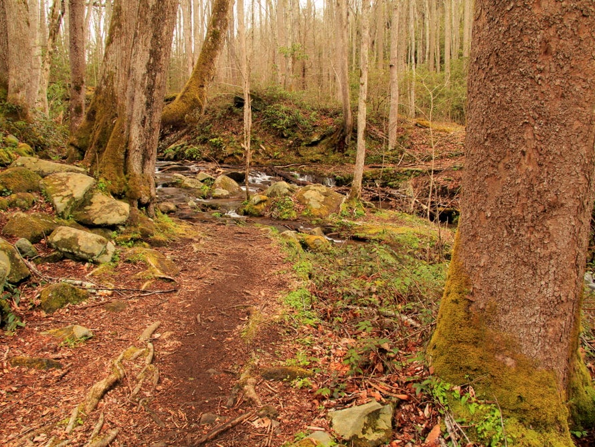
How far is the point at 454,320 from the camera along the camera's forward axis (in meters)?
2.67

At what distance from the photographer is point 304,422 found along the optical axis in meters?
2.75

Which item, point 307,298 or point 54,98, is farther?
point 54,98

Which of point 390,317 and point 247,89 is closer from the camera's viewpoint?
point 390,317

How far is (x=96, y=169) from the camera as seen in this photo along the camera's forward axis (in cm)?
701

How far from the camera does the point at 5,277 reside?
3506 millimetres

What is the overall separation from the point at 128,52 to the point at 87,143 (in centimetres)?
215

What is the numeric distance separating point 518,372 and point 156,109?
21.9ft

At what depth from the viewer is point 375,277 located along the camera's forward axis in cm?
535

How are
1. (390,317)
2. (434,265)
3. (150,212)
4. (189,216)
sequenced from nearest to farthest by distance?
(390,317), (434,265), (150,212), (189,216)

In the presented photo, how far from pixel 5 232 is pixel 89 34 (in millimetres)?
25023

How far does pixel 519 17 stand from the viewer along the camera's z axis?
2.25 meters

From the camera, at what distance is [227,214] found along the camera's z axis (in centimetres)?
1064

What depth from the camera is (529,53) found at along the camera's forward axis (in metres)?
2.24

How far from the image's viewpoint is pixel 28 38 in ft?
28.9

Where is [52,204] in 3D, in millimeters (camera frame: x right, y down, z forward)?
(-3737, -285, 5631)

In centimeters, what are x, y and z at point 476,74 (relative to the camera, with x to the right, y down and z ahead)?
(117, -97, 250)

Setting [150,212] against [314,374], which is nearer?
[314,374]

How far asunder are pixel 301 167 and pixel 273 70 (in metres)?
8.32

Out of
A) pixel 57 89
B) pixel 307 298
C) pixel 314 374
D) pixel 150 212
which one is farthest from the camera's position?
pixel 57 89

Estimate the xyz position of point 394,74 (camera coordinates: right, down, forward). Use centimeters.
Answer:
(425, -652, 1669)

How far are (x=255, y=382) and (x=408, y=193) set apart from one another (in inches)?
356

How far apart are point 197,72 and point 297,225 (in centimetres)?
453
